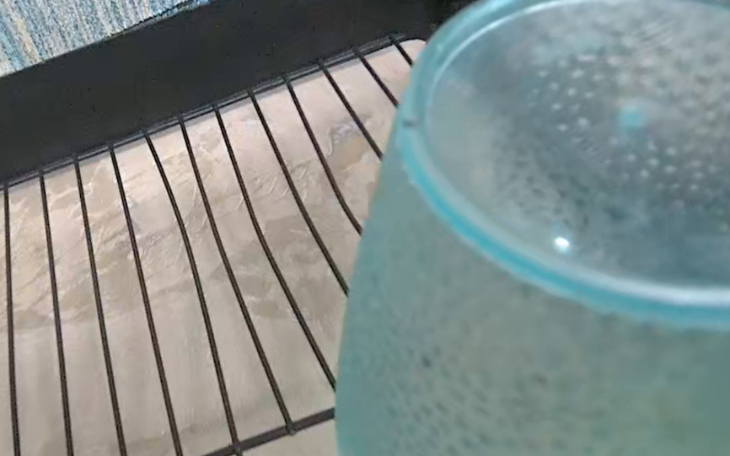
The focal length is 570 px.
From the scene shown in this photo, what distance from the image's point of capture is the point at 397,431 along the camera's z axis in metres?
0.109

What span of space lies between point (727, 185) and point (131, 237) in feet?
0.688

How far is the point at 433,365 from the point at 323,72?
210 millimetres

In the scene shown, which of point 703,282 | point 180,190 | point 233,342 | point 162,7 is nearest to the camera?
point 703,282

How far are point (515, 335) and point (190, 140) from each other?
22.5 centimetres

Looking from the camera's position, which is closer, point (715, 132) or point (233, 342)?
point (715, 132)

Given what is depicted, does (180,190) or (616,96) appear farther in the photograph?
(180,190)

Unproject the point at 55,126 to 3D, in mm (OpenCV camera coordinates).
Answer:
(-138, -44, 228)

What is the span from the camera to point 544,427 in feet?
0.272

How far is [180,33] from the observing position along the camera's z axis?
23.1 centimetres

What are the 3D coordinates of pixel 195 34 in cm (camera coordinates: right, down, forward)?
(-7.3, -7.8, 23.4)

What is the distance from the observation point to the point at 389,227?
3.58 inches

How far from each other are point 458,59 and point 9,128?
0.211 meters

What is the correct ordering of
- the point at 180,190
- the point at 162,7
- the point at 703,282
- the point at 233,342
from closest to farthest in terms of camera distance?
the point at 703,282, the point at 233,342, the point at 180,190, the point at 162,7

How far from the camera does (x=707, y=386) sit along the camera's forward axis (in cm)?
7.3

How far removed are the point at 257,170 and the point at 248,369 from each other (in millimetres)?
96

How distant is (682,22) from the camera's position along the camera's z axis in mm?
94

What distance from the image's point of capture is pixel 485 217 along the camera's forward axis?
0.242 feet

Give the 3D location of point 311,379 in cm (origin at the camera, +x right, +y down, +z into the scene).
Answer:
(-2.0, 4.8, 19.3)

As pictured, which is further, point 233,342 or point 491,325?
point 233,342

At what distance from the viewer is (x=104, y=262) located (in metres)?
0.226

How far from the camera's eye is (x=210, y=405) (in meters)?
0.184
